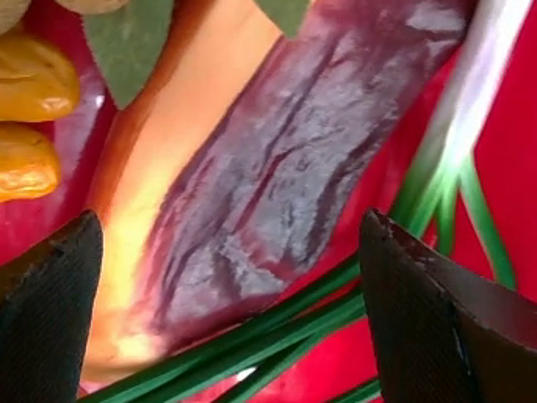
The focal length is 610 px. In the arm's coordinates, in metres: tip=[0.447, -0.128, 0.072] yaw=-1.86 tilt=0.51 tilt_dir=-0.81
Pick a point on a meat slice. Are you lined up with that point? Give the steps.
Meat slice: pixel (309, 127)
Spot straight below the gripper: (200, 166)
Error right in the picture ≈ 0.035 m
Error up in the picture ≈ 0.006 m
Picture right, in the arm's axes = (cos(yaw), sin(yaw)) = (cos(-1.86), sin(-1.86)) = (-0.285, -0.958)
Picture up, in the arm's axes = (-sin(yaw), cos(yaw)) = (0.958, -0.285)
Move = error right · picture right + error up · picture up = 0.035 · (-0.285, -0.958) + 0.006 · (0.958, -0.285) = (-0.004, -0.035) m
New position = tip + move = (0.447, -0.128) + (-0.004, -0.035) = (0.443, -0.163) m
Length of the move = √((-0.004)² + (-0.035)²) = 0.035 m
Lined up (within 0.02 m)? 0.035 ≥ 0.02, so no
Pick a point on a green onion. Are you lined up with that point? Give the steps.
Green onion: pixel (199, 375)
Spot straight below the gripper: (200, 166)
Error right in the picture ≈ -0.005 m
Error up in the picture ≈ -0.071 m
Picture right, in the arm's axes = (cos(yaw), sin(yaw)) = (cos(-1.86), sin(-1.86)) = (-0.285, -0.958)
Picture up, in the arm's axes = (-sin(yaw), cos(yaw)) = (0.958, -0.285)
Move = error right · picture right + error up · picture up = -0.005 · (-0.285, -0.958) + (-0.071) · (0.958, -0.285) = (-0.067, 0.025) m
New position = tip + move = (0.447, -0.128) + (-0.067, 0.025) = (0.380, -0.103) m
Length of the move = √((-0.067)² + 0.025²) = 0.072 m
Lined up (within 0.02 m)? 0.072 ≥ 0.02, so no
